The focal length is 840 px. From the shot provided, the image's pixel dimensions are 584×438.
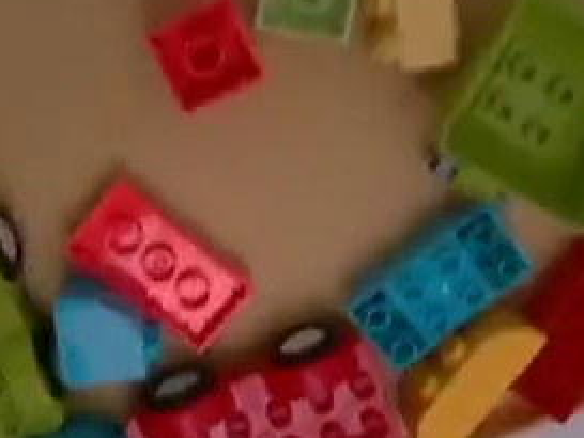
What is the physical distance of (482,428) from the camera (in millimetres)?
341

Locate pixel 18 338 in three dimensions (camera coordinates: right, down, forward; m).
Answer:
(-0.095, 0.041, 0.289)

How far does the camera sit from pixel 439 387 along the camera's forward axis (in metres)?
0.310

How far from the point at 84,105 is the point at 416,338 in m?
0.148

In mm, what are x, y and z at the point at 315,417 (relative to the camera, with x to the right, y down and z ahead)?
(8, 71, 310)

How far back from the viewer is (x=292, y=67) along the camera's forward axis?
304 millimetres

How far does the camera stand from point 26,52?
291 mm

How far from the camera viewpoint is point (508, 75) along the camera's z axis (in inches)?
11.44

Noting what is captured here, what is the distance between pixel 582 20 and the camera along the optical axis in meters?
0.267

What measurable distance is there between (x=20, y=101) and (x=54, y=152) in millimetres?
22

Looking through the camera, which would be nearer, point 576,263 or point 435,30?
point 435,30

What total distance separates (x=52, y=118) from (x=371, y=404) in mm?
156

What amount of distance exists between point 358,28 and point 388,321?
10.7 cm

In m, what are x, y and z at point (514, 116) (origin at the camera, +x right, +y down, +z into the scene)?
(0.077, -0.036, 0.293)

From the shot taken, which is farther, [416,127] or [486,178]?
[416,127]

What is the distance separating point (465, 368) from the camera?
0.308m

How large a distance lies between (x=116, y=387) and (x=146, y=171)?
3.29 inches

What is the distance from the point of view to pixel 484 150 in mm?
285

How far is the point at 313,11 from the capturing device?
280 millimetres

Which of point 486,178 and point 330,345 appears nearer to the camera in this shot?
point 486,178

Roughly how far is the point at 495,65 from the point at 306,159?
0.247 feet
